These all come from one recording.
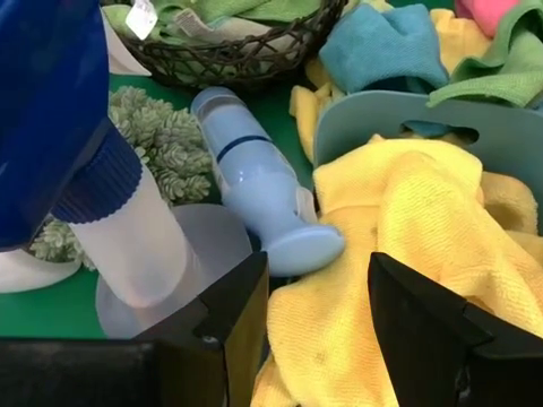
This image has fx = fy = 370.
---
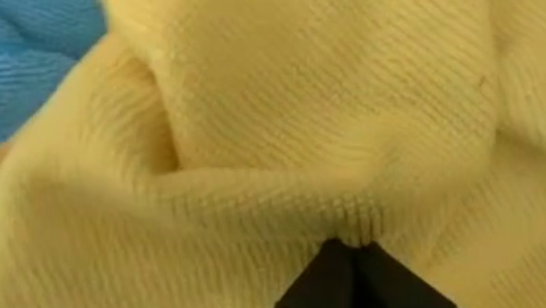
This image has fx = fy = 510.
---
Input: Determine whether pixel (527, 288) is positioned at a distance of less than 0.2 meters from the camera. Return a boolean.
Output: true
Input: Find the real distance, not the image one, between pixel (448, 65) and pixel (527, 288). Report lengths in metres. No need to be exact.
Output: ~0.05 meters
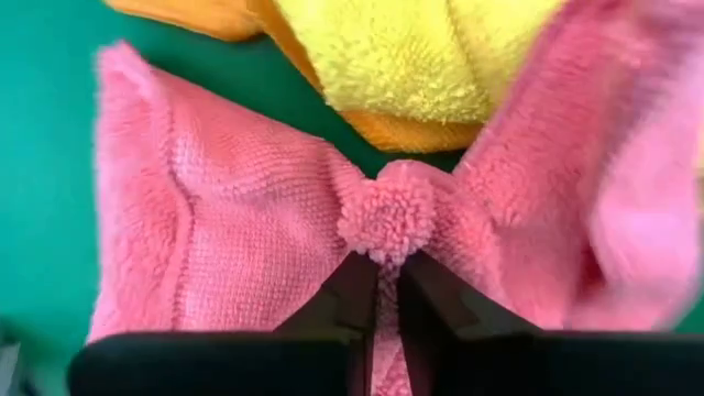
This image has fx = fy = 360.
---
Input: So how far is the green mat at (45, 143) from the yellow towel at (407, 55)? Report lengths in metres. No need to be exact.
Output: ~0.13 meters
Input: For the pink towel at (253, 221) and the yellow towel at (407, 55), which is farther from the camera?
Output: the pink towel
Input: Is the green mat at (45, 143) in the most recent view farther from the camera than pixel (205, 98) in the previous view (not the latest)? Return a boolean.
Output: true
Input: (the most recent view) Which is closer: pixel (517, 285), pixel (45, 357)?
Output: pixel (517, 285)
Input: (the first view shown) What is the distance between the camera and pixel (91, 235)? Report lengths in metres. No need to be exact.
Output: ~0.13 meters
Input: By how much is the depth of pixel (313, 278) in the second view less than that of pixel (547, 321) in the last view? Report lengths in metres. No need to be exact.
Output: 0.03 meters
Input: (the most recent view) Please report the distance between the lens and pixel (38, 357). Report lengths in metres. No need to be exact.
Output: ~0.15 meters
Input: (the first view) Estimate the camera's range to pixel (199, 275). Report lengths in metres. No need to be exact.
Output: ~0.18 meters
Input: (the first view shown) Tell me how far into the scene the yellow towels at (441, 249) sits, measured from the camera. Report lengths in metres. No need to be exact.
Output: ~0.19 meters
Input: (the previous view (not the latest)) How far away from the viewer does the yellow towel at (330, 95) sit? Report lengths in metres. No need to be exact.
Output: ~0.10 meters
